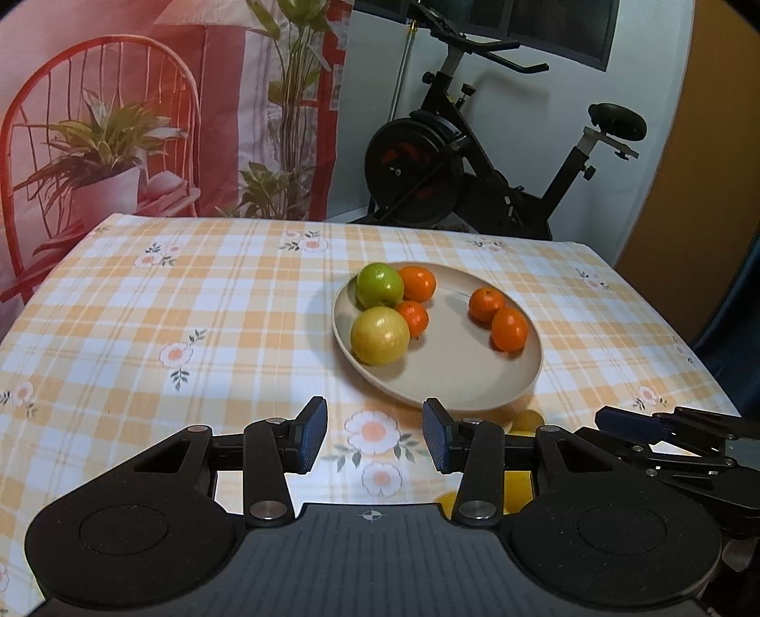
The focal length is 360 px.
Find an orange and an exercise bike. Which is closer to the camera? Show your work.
Orange: pixel (487, 301), depth: about 33.8 cm
Exercise bike: pixel (418, 181), depth: about 133.0 cm
Depths: 33.8 < 133.0
Closer: orange
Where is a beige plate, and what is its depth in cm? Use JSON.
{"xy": [452, 363], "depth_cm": 30.5}
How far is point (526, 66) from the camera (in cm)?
105.9
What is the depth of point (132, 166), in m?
0.472
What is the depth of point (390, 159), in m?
1.371
